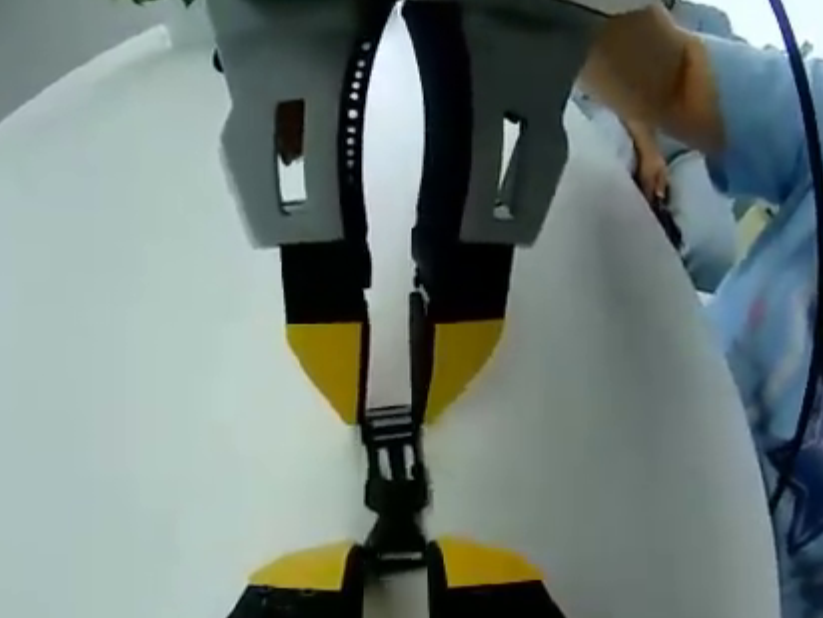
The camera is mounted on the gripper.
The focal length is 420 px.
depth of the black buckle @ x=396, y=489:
12.5cm
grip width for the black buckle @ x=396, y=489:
1.9cm
